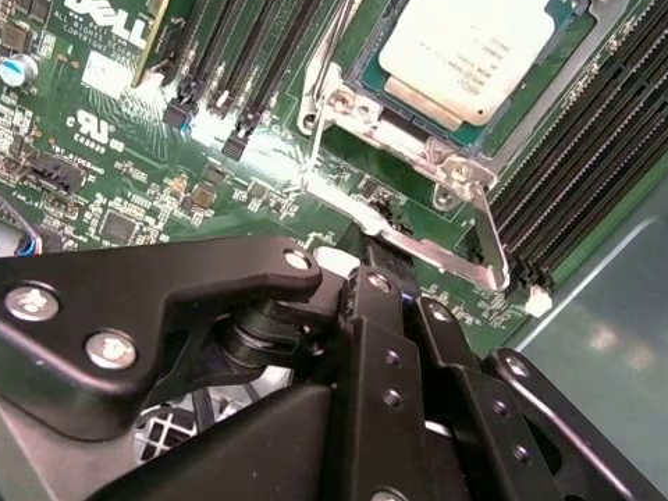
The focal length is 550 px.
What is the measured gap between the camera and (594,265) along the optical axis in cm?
21.1

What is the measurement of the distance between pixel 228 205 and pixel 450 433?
0.137m

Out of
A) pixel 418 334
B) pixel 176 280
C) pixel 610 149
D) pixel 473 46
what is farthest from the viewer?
pixel 610 149

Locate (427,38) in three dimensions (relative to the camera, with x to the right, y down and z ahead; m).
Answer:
(0.029, -0.064, 0.170)

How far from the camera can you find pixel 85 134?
19.5 centimetres

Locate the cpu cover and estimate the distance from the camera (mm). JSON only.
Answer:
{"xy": [407, 134], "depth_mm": 187}

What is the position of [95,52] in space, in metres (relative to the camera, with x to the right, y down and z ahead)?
(-0.078, -0.064, 0.181)

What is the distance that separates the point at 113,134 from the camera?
0.195 metres

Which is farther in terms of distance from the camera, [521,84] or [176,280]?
[521,84]

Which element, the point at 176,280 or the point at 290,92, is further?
the point at 290,92

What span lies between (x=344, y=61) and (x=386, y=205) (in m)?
0.053

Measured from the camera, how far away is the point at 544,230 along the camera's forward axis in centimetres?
20.6

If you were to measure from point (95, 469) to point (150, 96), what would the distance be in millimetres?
128

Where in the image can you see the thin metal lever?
(493,231)

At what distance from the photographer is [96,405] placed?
0.065 m

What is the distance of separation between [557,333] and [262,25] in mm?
156

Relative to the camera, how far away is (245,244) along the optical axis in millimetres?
113

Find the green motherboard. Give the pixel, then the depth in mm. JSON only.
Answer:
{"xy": [102, 113], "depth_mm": 191}

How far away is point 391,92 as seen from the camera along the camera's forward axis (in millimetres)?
178

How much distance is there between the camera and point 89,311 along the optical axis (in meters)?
0.074
